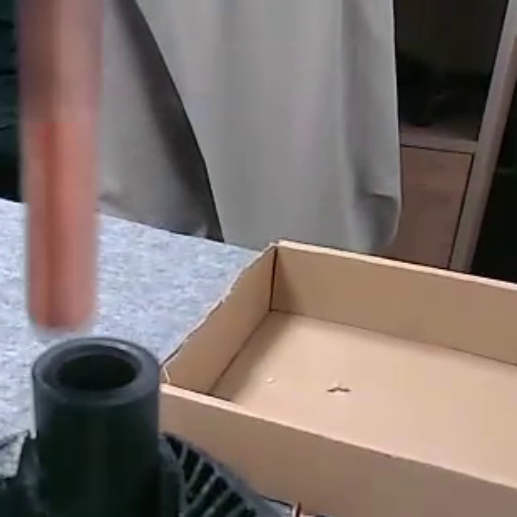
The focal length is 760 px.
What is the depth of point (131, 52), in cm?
83.8
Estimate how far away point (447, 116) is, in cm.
121.0
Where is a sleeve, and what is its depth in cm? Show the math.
Location: (94, 397)
Opposite edges: (39, 461), (158, 461)
Span in the image = 158 - 39 = 119 px
True span ~ 1.9 cm
Depth = focal length * true span / span in the image = 760 * 1.9 / 119 = 12.1 cm
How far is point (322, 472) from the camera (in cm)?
28.2
